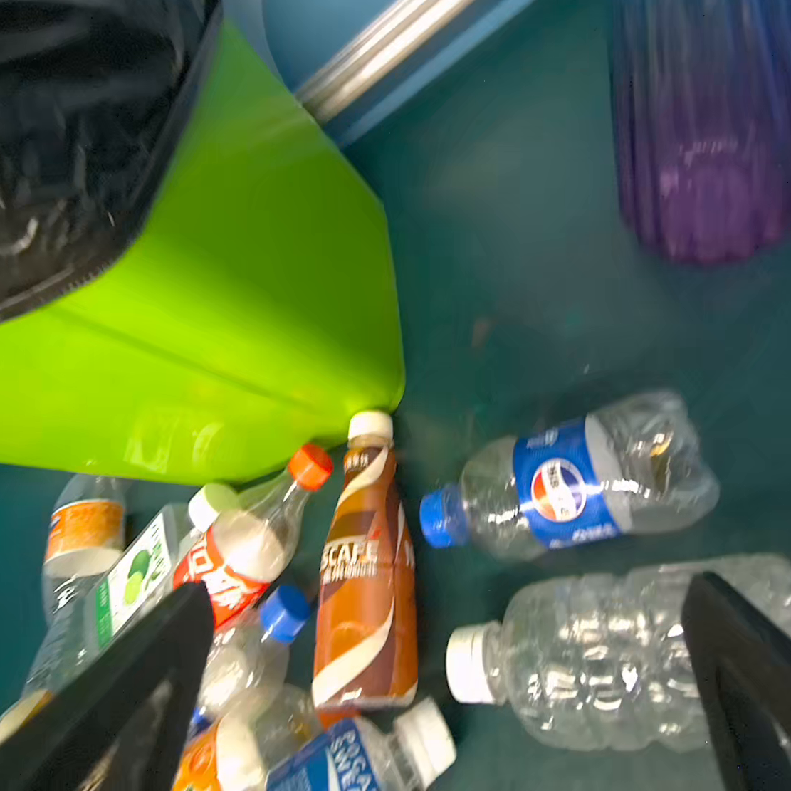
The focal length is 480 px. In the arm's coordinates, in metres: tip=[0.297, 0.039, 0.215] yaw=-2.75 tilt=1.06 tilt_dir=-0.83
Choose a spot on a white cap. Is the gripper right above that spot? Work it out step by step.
White cap: at (422, 730)
Where the gripper would land: (606, 603)
Offset right in the picture ≈ -0.110 m
Offset up in the picture ≈ -0.054 m
Picture right, in the arm's axes = (cos(yaw), sin(yaw)) = (cos(-2.75), sin(-2.75)) = (-0.924, -0.382)
Picture up, in the arm's axes = (-sin(yaw), cos(yaw)) = (0.382, -0.924)
Move = offset right × picture right + offset up × picture up = -0.110 × (-0.924, -0.382) + (-0.054) × (0.382, -0.924) = (0.081, 0.092) m
New position = tip + move = (0.297, 0.039) + (0.081, 0.092) = (0.378, 0.131) m
Length of the move = √(0.081² + 0.092²) = 0.123 m
Lined up (within 0.02 m)? 0.123 ≥ 0.02, so no
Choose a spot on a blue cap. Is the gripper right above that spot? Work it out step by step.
Blue cap: at (284, 611)
Where the gripper would land: (606, 603)
Offset right in the picture ≈ -0.214 m
Offset up in the picture ≈ -0.002 m
Picture right, in the arm's axes = (cos(yaw), sin(yaw)) = (cos(-2.75), sin(-2.75)) = (-0.924, -0.382)
Picture up, in the arm's axes = (-sin(yaw), cos(yaw)) = (0.382, -0.924)
Move = offset right × picture right + offset up × picture up = -0.214 × (-0.924, -0.382) + (-0.002) × (0.382, -0.924) = (0.197, 0.084) m
New position = tip + move = (0.297, 0.039) + (0.197, 0.084) = (0.494, 0.123) m
Length of the move = √(0.197² + 0.084²) = 0.214 m
Lined up (within 0.02 m)? 0.214 ≥ 0.02, so no
